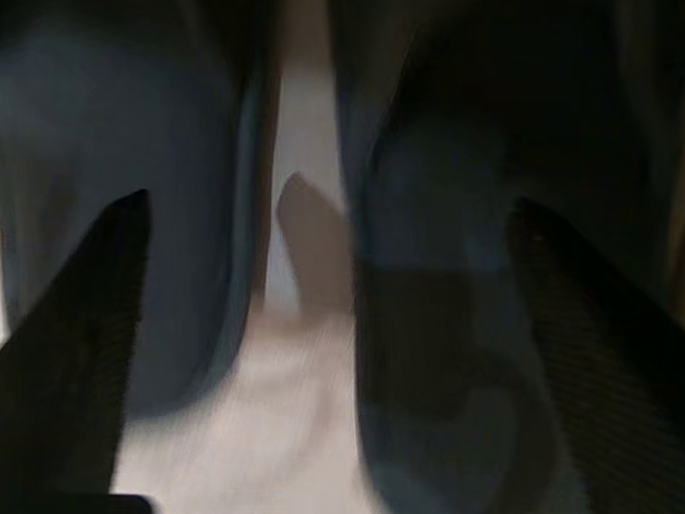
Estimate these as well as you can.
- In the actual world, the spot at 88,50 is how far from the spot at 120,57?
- 0.010 m
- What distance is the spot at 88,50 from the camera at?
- 0.174 m
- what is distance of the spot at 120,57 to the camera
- 0.175 m
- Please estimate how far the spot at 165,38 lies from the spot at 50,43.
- 0.037 m
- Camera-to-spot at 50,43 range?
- 0.173 m
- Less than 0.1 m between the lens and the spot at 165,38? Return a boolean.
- false
